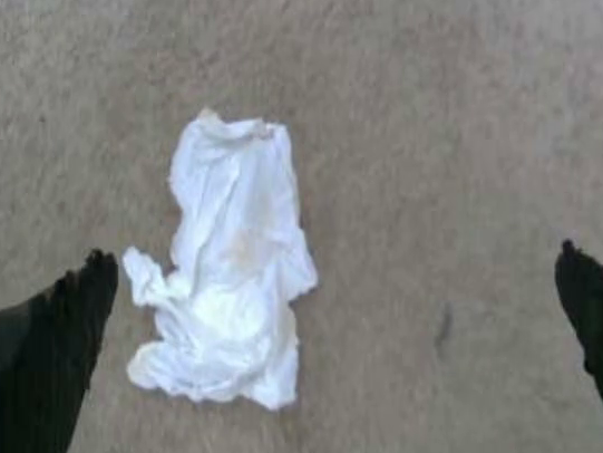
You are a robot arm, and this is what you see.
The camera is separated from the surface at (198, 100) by 338 mm.
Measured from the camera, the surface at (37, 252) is 303 mm away.
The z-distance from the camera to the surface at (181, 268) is 263 mm.
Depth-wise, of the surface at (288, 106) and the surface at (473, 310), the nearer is the surface at (473, 310).
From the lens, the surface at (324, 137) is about 318 mm away.
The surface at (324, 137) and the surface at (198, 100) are 81 mm apart.
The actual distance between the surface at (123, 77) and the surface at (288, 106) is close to 111 mm.
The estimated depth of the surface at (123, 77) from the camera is 353 mm.
